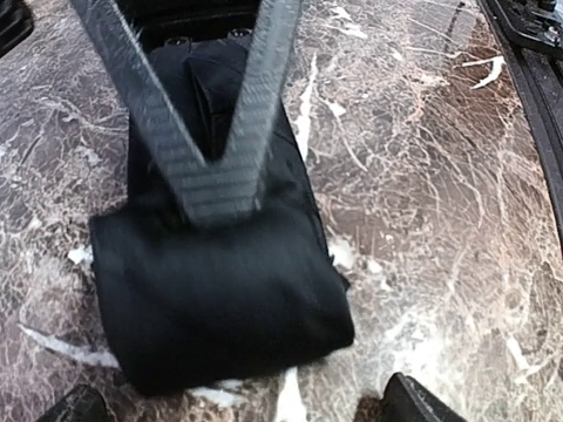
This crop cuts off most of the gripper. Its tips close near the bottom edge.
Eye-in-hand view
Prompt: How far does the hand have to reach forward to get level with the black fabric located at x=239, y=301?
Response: around 0.008 metres

